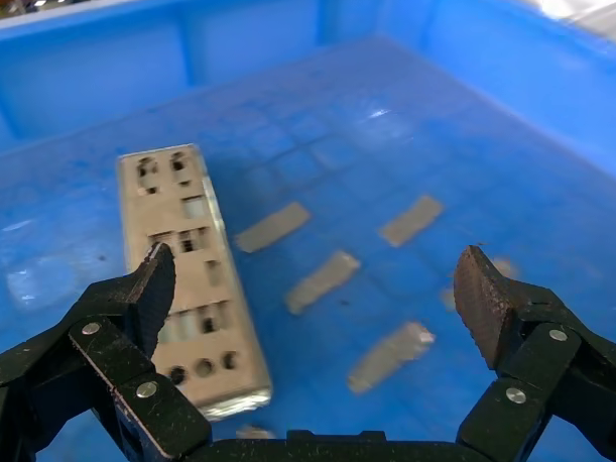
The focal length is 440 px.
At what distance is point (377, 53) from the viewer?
1.269 ft

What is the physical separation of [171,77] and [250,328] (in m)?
0.220

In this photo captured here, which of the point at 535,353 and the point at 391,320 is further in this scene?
the point at 391,320

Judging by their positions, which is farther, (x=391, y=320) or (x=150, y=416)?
(x=391, y=320)

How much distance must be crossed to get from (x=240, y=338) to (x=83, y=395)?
8.2cm

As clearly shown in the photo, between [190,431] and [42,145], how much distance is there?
279 millimetres

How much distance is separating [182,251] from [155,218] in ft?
0.085

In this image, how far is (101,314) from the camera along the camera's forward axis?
111mm

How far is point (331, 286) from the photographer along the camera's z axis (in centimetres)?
22.4

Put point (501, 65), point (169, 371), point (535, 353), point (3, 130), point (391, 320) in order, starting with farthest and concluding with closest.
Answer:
point (501, 65) > point (3, 130) > point (391, 320) > point (169, 371) > point (535, 353)

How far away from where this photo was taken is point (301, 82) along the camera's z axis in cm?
35.1

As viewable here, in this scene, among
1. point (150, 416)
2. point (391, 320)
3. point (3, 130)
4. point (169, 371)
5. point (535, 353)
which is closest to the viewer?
point (150, 416)

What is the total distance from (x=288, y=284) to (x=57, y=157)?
179 mm

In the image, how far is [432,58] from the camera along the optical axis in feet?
1.247

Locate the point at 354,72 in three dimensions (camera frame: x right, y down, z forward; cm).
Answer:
(3.8, -13.1, 36.5)

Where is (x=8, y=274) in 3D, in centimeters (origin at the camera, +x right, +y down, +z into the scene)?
(-15.3, 2.2, 21.7)

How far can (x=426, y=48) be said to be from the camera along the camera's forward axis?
1.249 ft

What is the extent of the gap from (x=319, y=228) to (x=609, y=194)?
0.633ft

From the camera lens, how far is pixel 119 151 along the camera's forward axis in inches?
11.25

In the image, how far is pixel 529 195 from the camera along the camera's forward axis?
11.04 inches

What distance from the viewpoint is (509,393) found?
0.085 meters

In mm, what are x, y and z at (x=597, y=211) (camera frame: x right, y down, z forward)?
(179, -12, 275)

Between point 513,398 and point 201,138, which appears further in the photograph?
point 201,138
